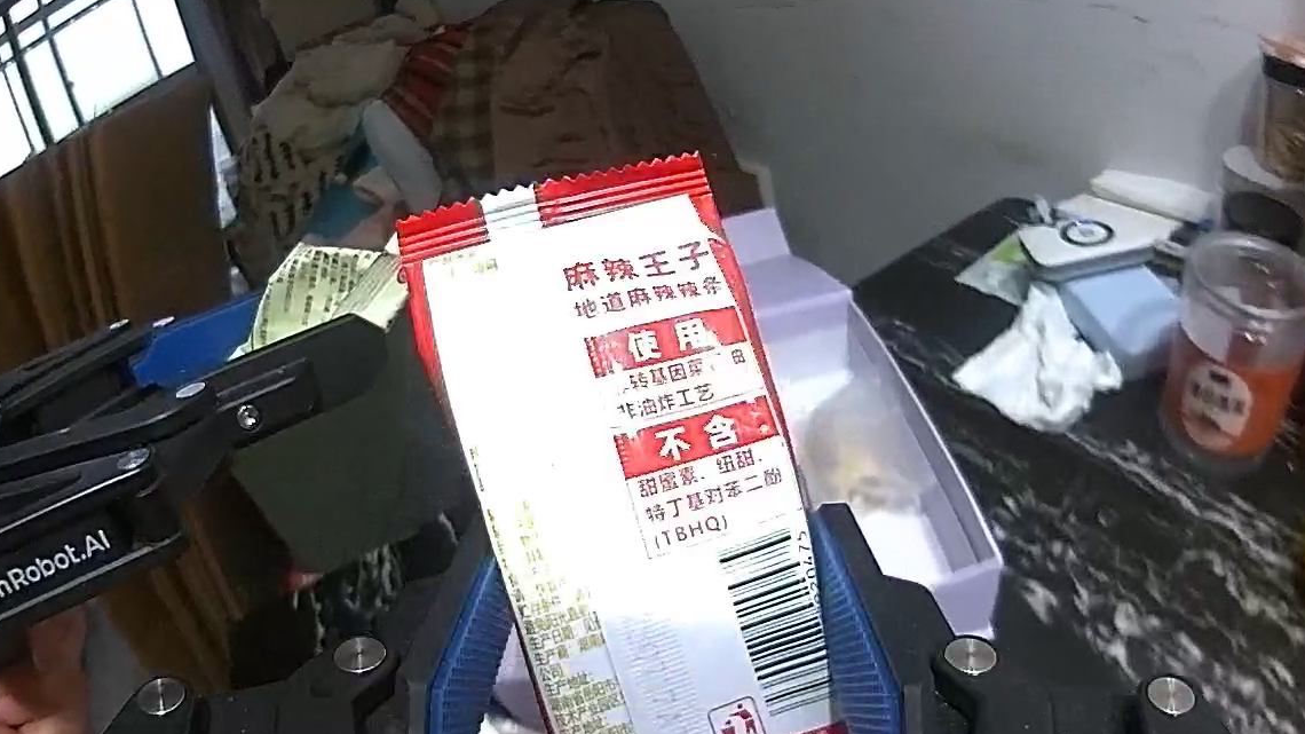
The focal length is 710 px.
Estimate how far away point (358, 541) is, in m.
1.175
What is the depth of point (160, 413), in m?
0.111
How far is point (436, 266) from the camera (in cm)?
11.9
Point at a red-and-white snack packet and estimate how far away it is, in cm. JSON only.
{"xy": [580, 316], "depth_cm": 11.7}
